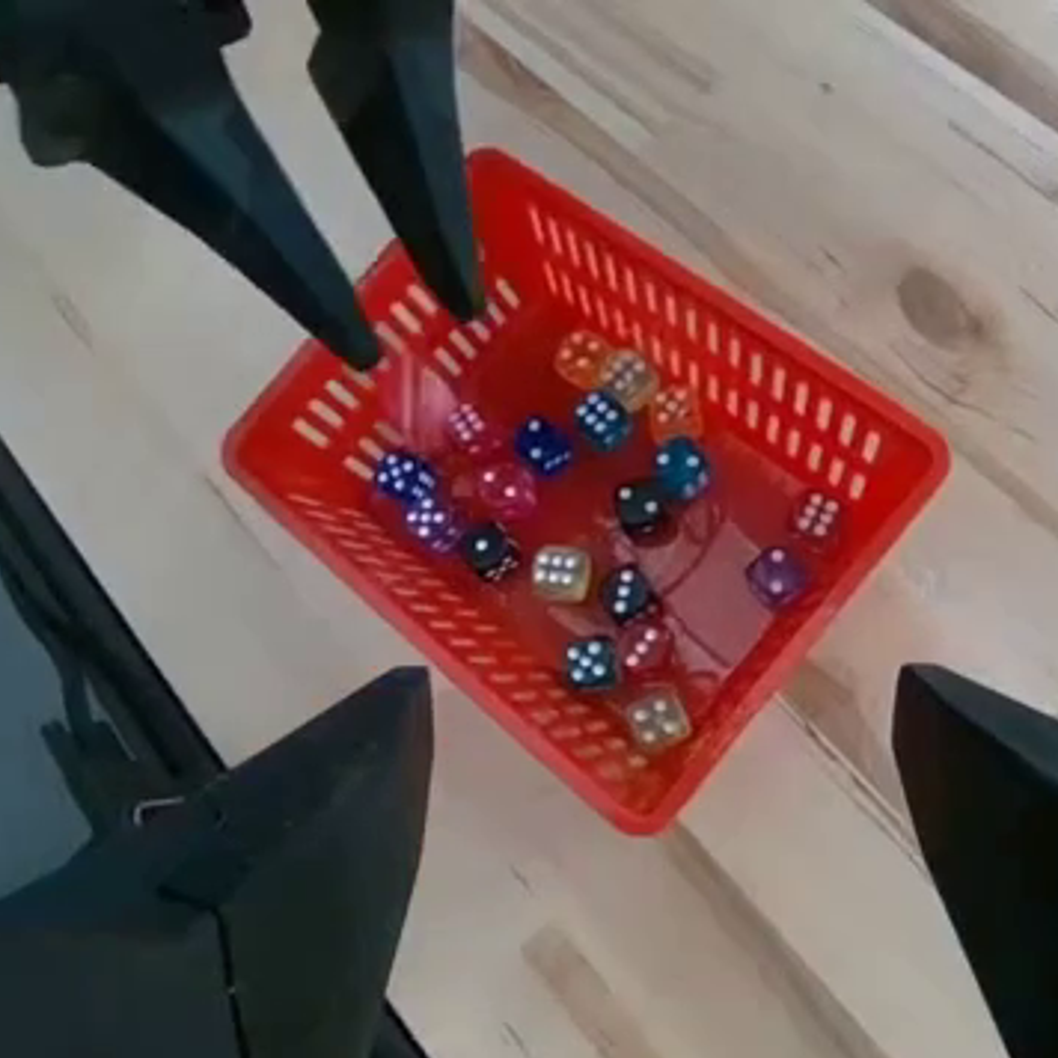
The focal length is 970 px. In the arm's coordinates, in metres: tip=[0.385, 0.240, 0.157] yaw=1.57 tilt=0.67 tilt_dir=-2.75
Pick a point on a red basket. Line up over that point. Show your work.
Red basket: pixel (809, 429)
Going straight down, the gripper lands at: (802, 749)
Offset right in the image ≈ 0.008 m
Offset up in the image ≈ 0.080 m
Image right, in the arm's axes = (cos(yaw), sin(yaw)) = (cos(1.57), sin(1.57)) = (0.001, 1.000)
Image up, in the arm's axes = (-sin(yaw), cos(yaw)) = (-1.000, 0.001)
Move = offset right × image right + offset up × image up = 0.008 × (0.001, 1.000) + 0.080 × (-1.000, 0.001) = (-0.080, 0.008) m
Target = tip + move = (0.385, 0.240) + (-0.080, 0.008) = (0.305, 0.248) m
Distance to move = √((-0.080)² + 0.008²) = 0.080 m
Lined up to begin with (within 0.02 m)? 0.080 ≥ 0.02, so no
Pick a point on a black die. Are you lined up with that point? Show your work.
Black die: pixel (631, 598)
Going straight down, the gripper lands at: (802, 749)
Offset right in the image ≈ -0.042 m
Offset up in the image ≈ 0.040 m
Image right, in the arm's axes = (cos(yaw), sin(yaw)) = (cos(1.57), sin(1.57)) = (0.001, 1.000)
Image up, in the arm's axes = (-sin(yaw), cos(yaw)) = (-1.000, 0.001)
Move = offset right × image right + offset up × image up = -0.042 × (0.001, 1.000) + 0.040 × (-1.000, 0.001) = (-0.040, -0.042) m
Target = tip + move = (0.385, 0.240) + (-0.040, -0.042) = (0.345, 0.198) m
Distance to move = √((-0.040)² + (-0.042)²) = 0.058 m
Lined up (within 0.02 m)? 0.058 ≥ 0.02, so no
